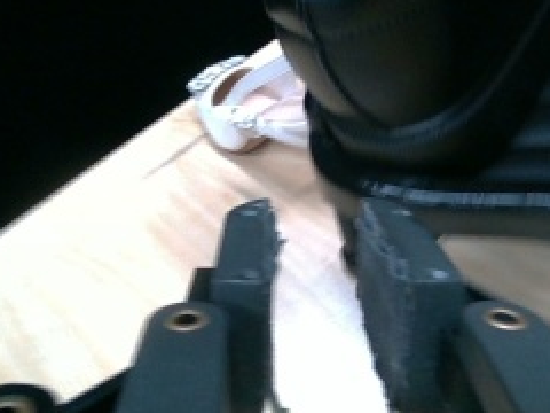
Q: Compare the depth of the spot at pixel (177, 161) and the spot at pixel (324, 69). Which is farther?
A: Seen from the camera, of the spot at pixel (177, 161) and the spot at pixel (324, 69) the further one is the spot at pixel (177, 161).
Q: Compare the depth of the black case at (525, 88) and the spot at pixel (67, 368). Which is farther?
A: Seen from the camera, of the black case at (525, 88) and the spot at pixel (67, 368) the further one is the spot at pixel (67, 368).
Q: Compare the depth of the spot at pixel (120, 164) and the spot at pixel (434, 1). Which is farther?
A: Seen from the camera, of the spot at pixel (120, 164) and the spot at pixel (434, 1) the further one is the spot at pixel (120, 164).
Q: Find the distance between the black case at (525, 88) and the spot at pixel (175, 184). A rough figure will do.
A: The black case at (525, 88) and the spot at pixel (175, 184) are 31 centimetres apart.
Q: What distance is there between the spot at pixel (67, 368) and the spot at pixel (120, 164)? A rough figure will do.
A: Going straight from the spot at pixel (67, 368) to the spot at pixel (120, 164) covers 22 centimetres.
